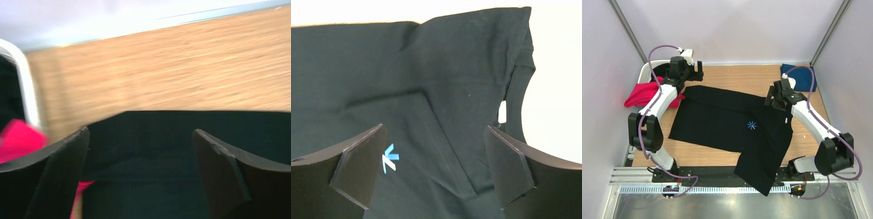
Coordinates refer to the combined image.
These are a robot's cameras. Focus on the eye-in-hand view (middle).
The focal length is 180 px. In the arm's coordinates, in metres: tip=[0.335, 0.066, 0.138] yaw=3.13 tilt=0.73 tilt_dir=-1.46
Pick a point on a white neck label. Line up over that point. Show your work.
White neck label: at (502, 111)
Spot straight below the gripper: (444, 108)
Gap right in the image ≈ 0.086 m
Gap up in the image ≈ -0.003 m
Image right, in the arm's axes = (cos(yaw), sin(yaw)) = (cos(3.13), sin(3.13)) = (-1.000, 0.012)
Image up, in the arm's axes = (-sin(yaw), cos(yaw)) = (-0.012, -1.000)
Move = gap right · image right + gap up · image up = 0.086 · (-1.000, 0.012) + (-0.003) · (-0.012, -1.000) = (-0.086, 0.004) m
Goal = tip + move = (0.335, 0.066) + (-0.086, 0.004) = (0.249, 0.070) m
Length of the move = √((-0.086)² + 0.004²) = 0.086 m
Lined up before the move (within 0.02 m)? 0.086 ≥ 0.02, so no
